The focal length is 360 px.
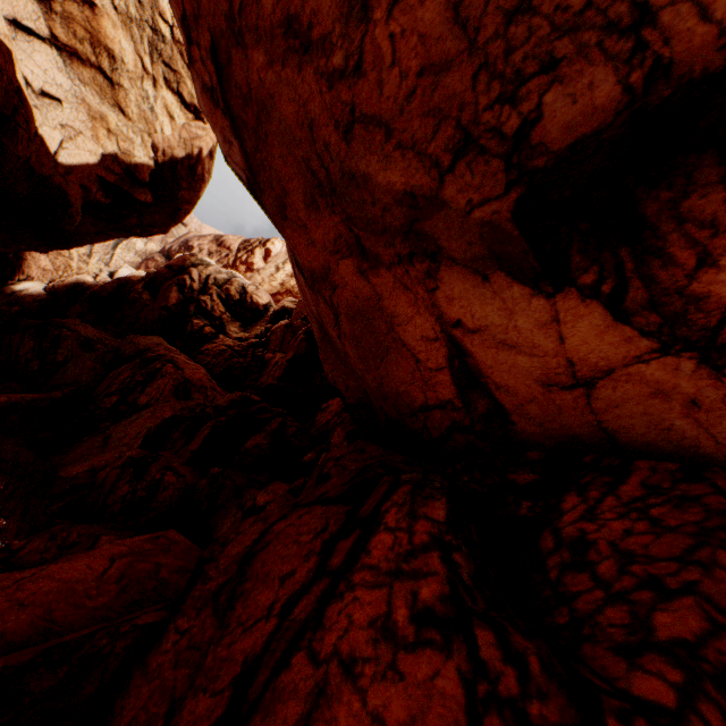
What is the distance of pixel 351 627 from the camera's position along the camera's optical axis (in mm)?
3707

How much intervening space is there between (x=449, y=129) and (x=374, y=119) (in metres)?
1.16

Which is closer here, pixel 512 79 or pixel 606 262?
pixel 512 79

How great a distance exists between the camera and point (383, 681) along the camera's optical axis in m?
3.15

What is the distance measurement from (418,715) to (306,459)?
1251 cm

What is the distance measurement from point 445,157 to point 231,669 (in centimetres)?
717

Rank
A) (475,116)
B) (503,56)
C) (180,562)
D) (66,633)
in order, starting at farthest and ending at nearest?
(180,562) → (66,633) → (475,116) → (503,56)

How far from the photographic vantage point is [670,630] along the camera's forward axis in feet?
9.30

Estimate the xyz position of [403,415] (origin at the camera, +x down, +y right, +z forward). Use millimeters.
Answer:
(1392, 1063, 9578)

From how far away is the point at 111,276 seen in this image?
40.5 meters

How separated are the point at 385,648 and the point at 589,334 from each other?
4.84 metres

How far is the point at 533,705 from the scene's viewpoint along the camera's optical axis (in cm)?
266

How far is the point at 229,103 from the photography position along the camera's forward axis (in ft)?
21.9

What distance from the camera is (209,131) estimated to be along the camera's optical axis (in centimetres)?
2345

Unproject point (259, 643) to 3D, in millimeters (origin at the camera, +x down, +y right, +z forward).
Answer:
(3444, -1273, 4453)

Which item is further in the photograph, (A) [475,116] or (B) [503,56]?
(A) [475,116]

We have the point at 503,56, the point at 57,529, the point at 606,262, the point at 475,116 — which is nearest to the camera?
the point at 503,56

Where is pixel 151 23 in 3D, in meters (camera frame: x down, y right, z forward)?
(-16.19, -10.08, 17.30)

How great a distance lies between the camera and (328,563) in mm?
5008

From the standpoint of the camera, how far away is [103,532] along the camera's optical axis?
432 inches

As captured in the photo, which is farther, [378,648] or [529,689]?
[378,648]

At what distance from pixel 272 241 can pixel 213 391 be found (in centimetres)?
2397

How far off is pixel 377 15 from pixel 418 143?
1543 millimetres
